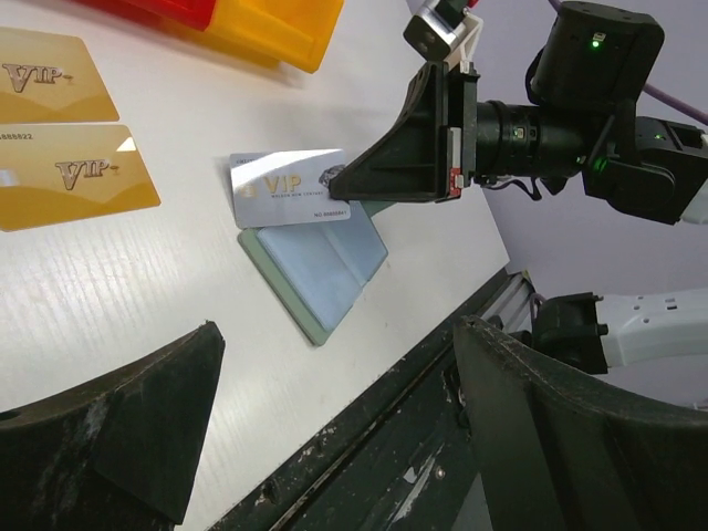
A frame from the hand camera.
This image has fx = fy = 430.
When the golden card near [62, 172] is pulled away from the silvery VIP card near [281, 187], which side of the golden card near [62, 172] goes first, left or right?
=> Left.
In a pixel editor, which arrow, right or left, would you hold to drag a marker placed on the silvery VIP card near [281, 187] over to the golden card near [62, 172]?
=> Left.
